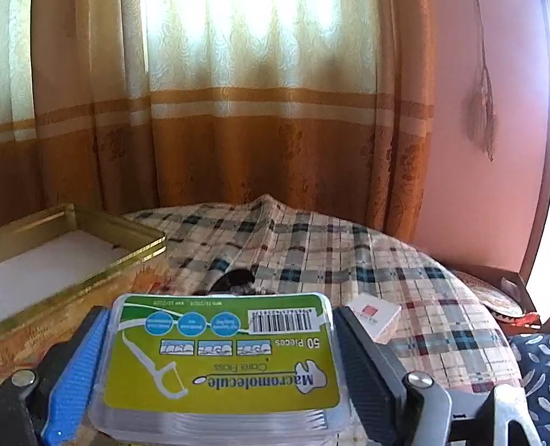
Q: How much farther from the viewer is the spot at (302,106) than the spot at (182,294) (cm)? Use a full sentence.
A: The spot at (302,106) sits deeper in the scene than the spot at (182,294), by 35.7 centimetres.
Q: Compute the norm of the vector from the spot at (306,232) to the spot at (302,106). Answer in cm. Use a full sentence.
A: The spot at (302,106) lies at a distance from the spot at (306,232) of about 34.7 centimetres.
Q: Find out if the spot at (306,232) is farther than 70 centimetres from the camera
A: no
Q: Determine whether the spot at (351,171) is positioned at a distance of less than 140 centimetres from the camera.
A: yes
